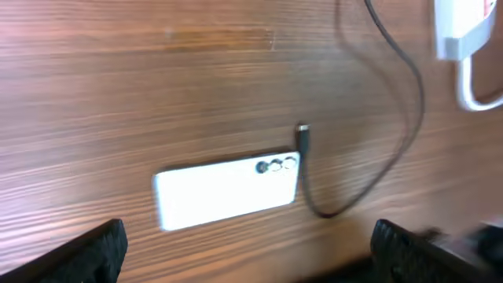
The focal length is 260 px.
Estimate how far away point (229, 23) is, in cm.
20.1
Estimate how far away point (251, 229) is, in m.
0.302
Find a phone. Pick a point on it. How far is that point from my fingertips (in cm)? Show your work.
Where the fingertips would meet: pixel (249, 232), depth ≈ 9.5 cm
Phone: pixel (214, 192), depth ≈ 25.9 cm
Forward = object depth − fingertip depth = 25.9 − 9.5 = 16.4 cm
Right of the fingertips ≈ -3.7 cm
Down from the fingertips ≈ 1.7 cm
Distance = √(forward² + right² + down²) = √(16.4² + (-3.7)² + 1.7²) = 16.9 cm
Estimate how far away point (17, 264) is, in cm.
21.9
